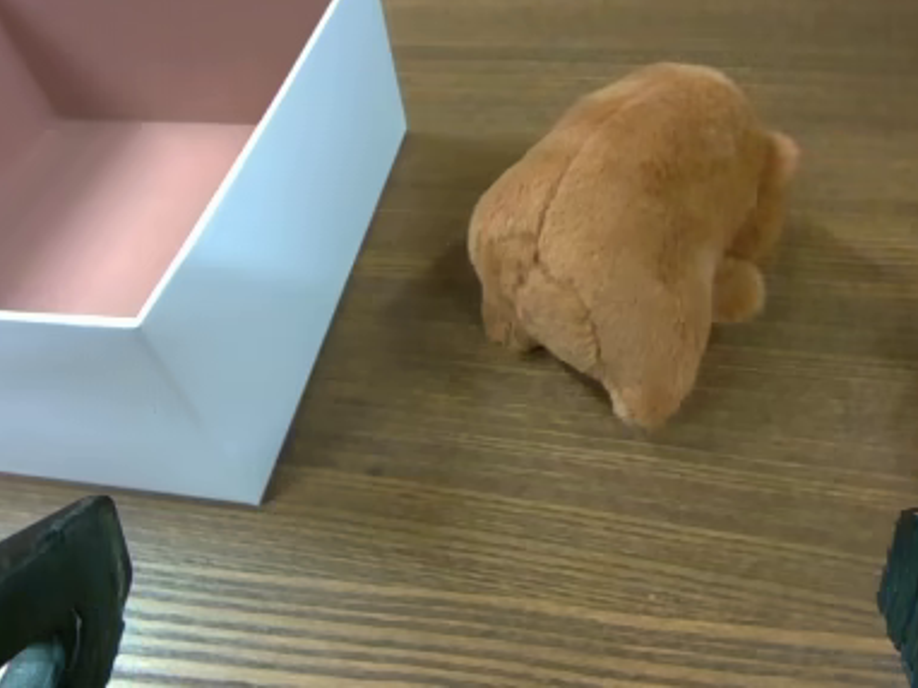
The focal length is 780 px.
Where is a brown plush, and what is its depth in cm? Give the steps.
Pixel: (635, 256)
Opposite edges: (542, 348), (747, 100)
Apparent span = sqrt((747 - 542)**2 + (348 - 100)**2) = 322 px
Actual span ~ 9.9 cm
Distance = focal length * actual span / apparent span = 780 * 9.9 / 322 = 24.0 cm
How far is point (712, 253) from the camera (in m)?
0.238
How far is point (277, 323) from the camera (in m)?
0.253
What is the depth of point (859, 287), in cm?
29.1
